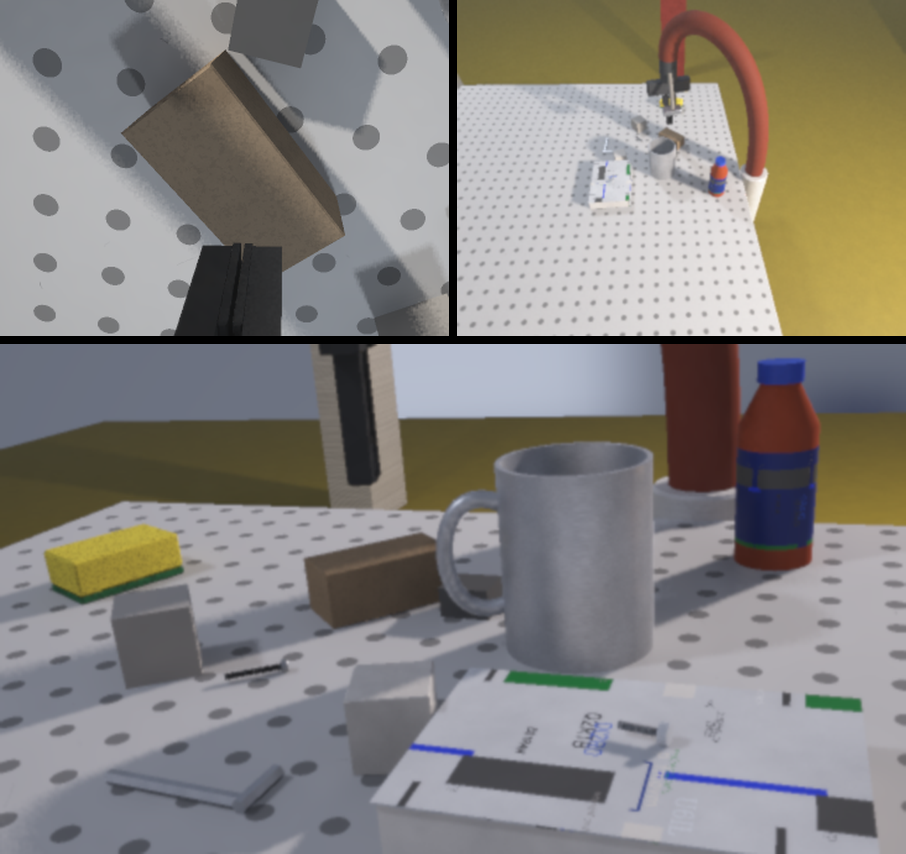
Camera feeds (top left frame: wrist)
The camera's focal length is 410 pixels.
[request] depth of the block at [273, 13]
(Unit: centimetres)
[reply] I'd say 15.3 centimetres.
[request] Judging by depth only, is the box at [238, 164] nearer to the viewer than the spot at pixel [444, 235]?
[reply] yes
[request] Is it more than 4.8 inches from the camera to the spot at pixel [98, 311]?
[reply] yes
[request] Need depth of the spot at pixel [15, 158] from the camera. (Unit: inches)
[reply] It's roughly 8.6 inches from the lens.
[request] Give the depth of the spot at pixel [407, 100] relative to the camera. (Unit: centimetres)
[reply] Roughly 17.7 centimetres from the viewpoint.
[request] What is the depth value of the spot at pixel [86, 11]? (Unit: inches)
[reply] Approximately 7.3 inches.
